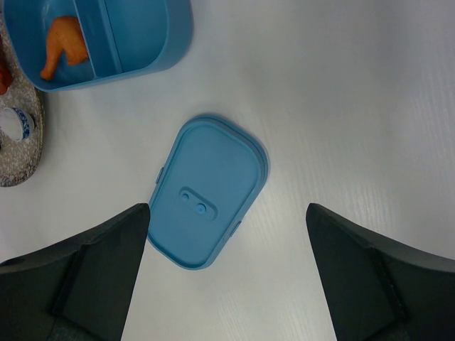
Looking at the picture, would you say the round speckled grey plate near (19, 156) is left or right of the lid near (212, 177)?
left
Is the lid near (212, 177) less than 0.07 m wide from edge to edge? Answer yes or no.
no
